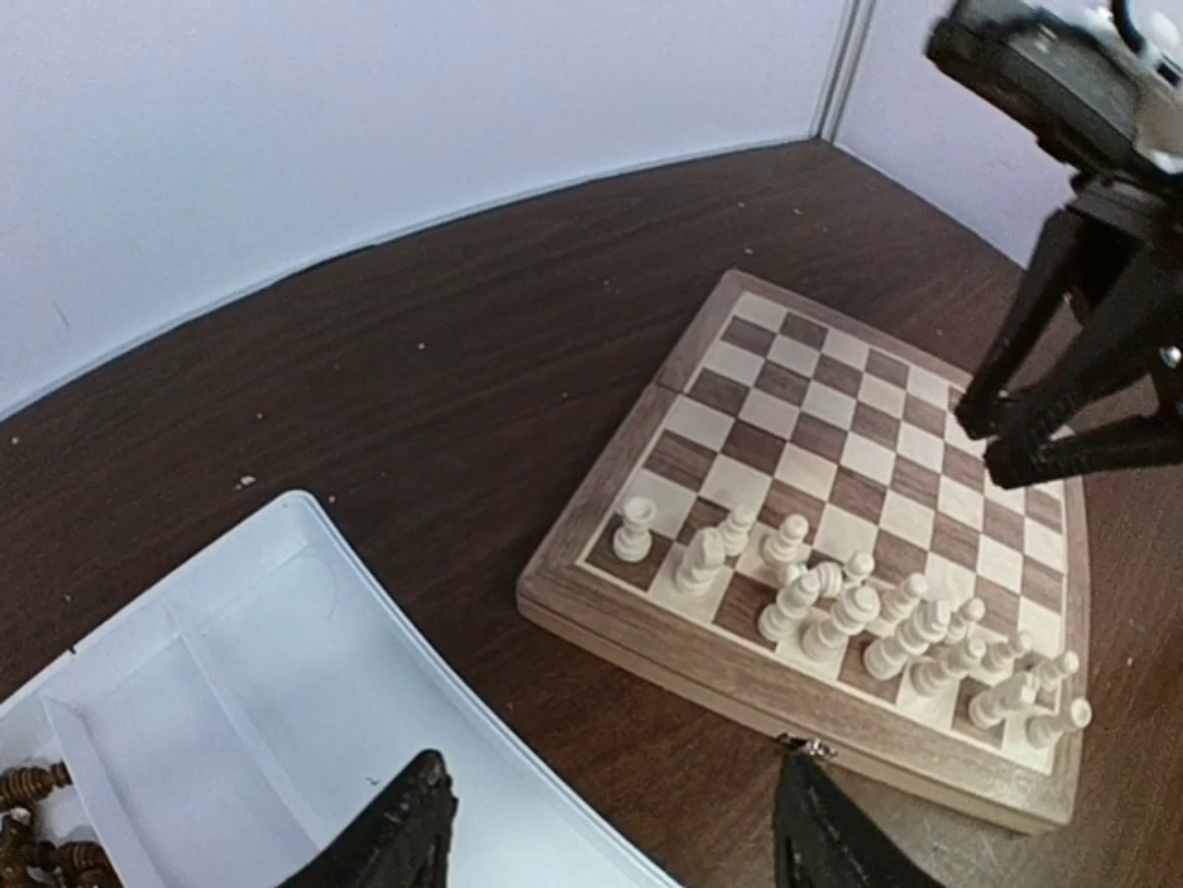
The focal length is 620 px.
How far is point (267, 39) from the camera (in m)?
0.310
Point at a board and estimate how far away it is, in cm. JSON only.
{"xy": [782, 407], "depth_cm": 34.3}
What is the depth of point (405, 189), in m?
0.467
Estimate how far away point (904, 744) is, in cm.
22.7
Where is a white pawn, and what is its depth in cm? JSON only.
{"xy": [631, 541], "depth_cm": 27.0}
